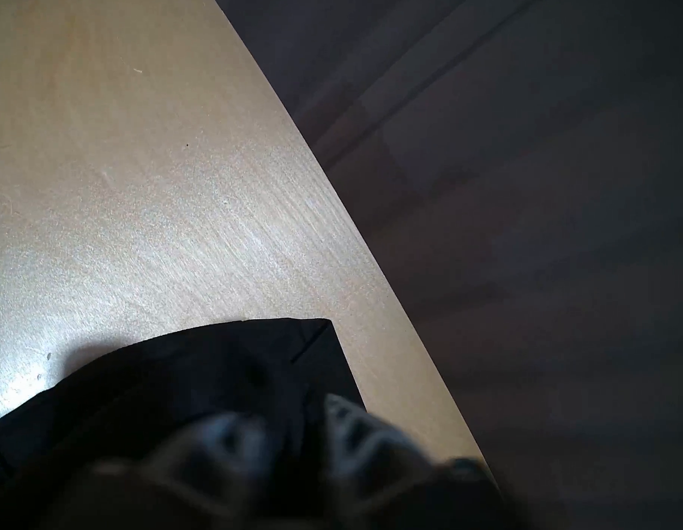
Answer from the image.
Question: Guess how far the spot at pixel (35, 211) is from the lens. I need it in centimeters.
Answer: 14.2 centimeters.

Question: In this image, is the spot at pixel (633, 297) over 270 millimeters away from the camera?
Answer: Yes.

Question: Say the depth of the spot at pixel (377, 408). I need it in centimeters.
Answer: 22.6 centimeters.

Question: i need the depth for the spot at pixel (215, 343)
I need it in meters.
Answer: 0.166 meters.

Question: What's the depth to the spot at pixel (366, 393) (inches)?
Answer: 8.8 inches.

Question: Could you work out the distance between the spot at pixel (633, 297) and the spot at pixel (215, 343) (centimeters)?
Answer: 75.8 centimeters.

